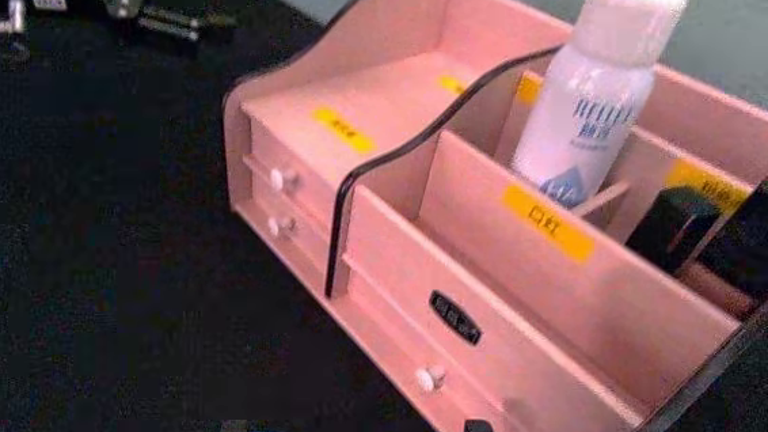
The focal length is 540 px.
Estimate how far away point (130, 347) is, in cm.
29.4
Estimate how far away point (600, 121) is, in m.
0.225
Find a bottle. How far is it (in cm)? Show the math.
Location: (597, 84)
Endpoints: (553, 57), (643, 105)
Size in the image = sqrt((643 - 553)**2 + (105 - 57)**2) = 102 px
Real size ~ 4.2 cm
Depth = focal length * real size / size in the image = 540 * 4.2 / 102 = 22.2 cm
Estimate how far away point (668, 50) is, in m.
0.369
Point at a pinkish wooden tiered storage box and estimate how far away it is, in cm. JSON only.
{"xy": [555, 295], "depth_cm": 26.1}
